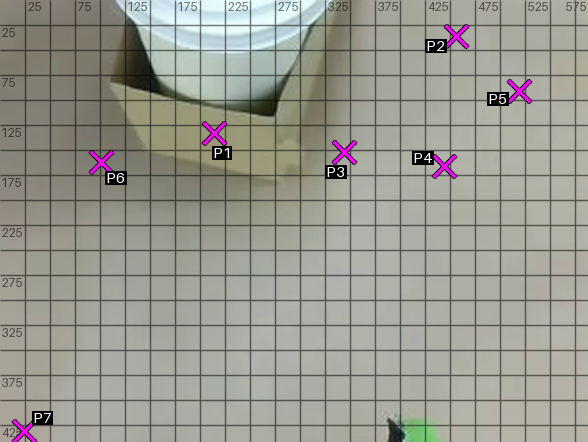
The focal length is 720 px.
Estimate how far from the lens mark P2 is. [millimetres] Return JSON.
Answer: {"result_mm": 431}
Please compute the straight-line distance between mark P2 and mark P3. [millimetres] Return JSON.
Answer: {"result_mm": 108}
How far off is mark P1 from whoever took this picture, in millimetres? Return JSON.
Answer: {"result_mm": 346}
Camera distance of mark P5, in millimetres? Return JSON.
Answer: {"result_mm": 422}
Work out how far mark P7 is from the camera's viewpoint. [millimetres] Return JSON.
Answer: {"result_mm": 367}
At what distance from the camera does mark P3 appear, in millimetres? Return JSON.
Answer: {"result_mm": 410}
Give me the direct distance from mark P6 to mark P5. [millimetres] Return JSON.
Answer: {"result_mm": 256}
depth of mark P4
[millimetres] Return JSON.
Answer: {"result_mm": 409}
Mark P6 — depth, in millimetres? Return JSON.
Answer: {"result_mm": 407}
